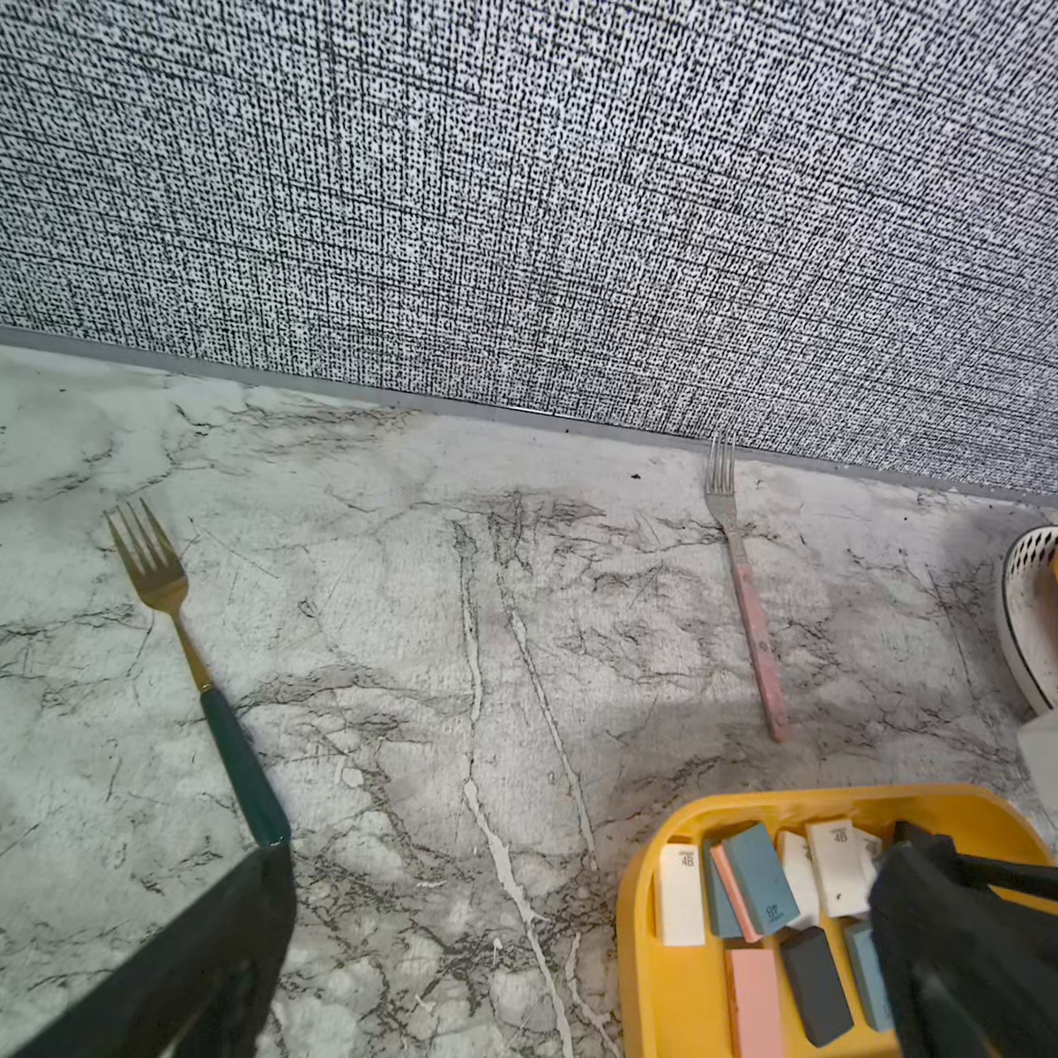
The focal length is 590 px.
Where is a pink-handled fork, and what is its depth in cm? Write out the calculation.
Position in the image: (718, 475)
Edge pixels: (712, 438), (775, 741)
Apparent size = √((775 − 712)² + (741 − 438)²) = 309 px
True size ≈ 21.6 cm
Depth = focal length × true size ÷ apparent size = 590 × 21.6 ÷ 309 = 41.2 cm
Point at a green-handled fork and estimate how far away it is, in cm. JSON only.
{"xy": [148, 556], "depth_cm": 32.2}
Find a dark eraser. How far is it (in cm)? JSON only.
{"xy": [812, 972], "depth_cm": 30.0}
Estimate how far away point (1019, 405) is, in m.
0.489
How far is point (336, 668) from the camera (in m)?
0.324
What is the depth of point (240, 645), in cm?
31.6
